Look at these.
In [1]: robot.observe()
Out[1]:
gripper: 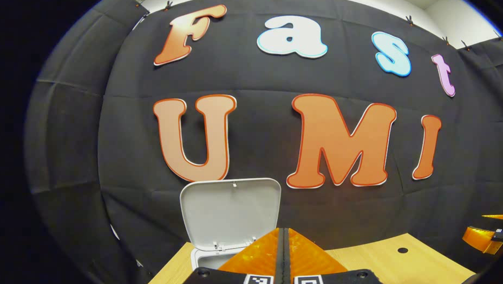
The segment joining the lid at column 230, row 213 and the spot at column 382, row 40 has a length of 84.1 cm.
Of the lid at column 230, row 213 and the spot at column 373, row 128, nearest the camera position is the lid at column 230, row 213.
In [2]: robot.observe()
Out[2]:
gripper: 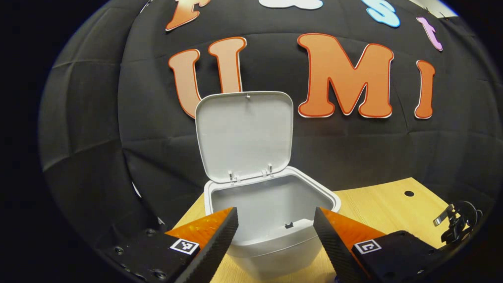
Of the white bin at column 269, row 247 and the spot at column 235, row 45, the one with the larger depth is the spot at column 235, row 45.
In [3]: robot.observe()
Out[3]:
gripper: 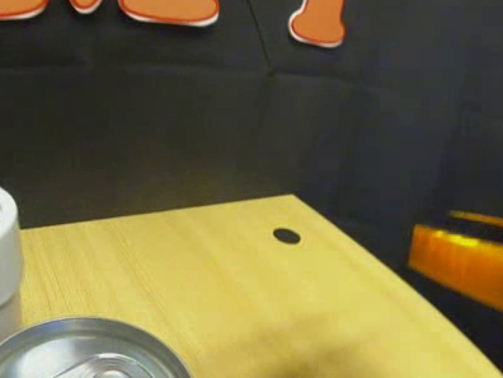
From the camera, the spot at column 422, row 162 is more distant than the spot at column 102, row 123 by 45.7 cm.
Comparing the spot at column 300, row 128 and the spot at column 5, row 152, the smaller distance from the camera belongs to the spot at column 5, row 152.
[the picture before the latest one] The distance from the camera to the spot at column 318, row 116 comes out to 47.1 cm.
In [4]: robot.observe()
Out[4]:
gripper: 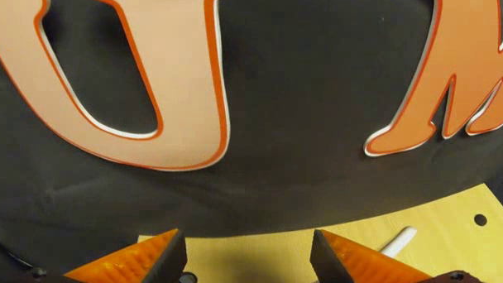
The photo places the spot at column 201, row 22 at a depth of 19.1 cm.
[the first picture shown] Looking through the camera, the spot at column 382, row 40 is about 42.5 cm away.
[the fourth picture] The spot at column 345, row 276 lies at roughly 9.4 cm from the camera.
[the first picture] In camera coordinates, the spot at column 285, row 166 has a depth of 50.8 cm.
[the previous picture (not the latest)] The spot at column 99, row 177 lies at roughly 61.3 cm from the camera.
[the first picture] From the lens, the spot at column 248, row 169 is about 52.3 cm away.
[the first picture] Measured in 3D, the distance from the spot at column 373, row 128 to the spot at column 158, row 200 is 84.2 cm.
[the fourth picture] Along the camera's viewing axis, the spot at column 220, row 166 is 34.9 cm out.
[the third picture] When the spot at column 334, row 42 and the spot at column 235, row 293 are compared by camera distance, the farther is the spot at column 334, row 42.
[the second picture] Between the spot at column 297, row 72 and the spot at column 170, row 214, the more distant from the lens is the spot at column 170, row 214.
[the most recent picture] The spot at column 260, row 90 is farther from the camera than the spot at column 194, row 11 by 7.4 cm.
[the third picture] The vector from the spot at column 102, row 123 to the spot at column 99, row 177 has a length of 10.7 cm.
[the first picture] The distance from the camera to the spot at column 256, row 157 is 51.6 cm.
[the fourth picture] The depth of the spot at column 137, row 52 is 20.6 cm.
